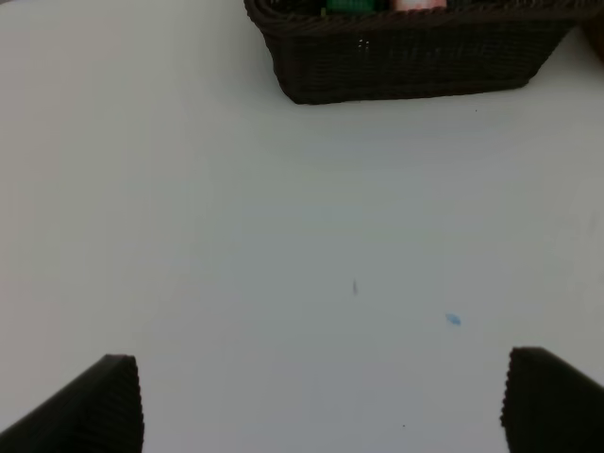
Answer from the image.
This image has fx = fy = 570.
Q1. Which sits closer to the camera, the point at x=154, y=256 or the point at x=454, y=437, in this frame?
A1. The point at x=454, y=437 is closer.

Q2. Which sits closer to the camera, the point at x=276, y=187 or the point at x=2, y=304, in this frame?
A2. The point at x=2, y=304 is closer.

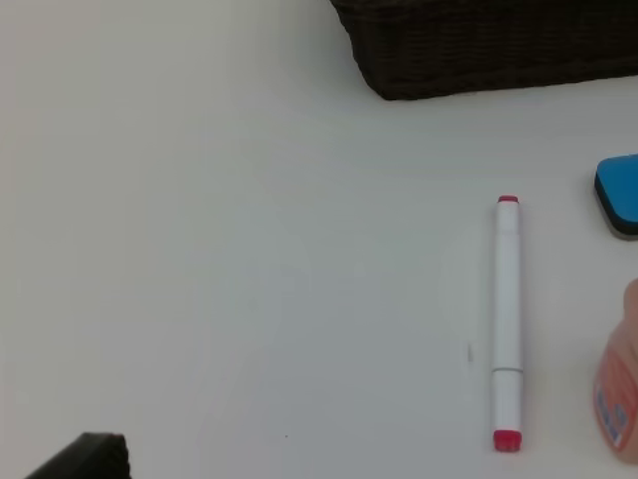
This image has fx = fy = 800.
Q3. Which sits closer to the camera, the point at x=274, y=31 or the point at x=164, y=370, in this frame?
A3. The point at x=164, y=370 is closer.

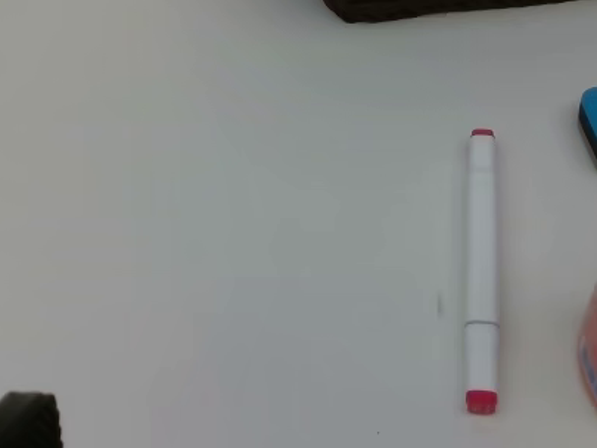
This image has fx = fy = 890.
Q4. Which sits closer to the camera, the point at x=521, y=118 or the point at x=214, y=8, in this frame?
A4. The point at x=521, y=118 is closer.

